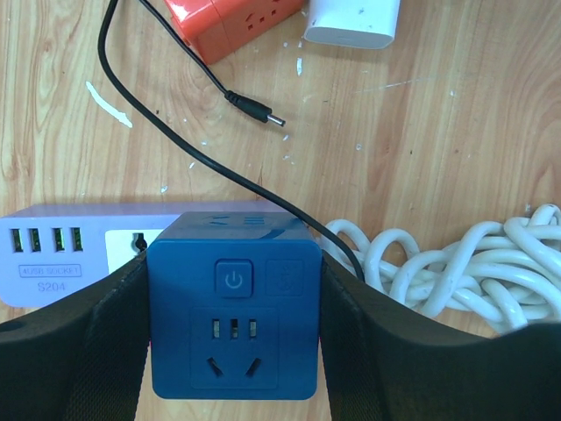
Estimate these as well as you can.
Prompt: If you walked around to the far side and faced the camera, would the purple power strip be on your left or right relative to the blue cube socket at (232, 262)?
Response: right

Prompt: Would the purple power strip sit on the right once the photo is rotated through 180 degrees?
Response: yes

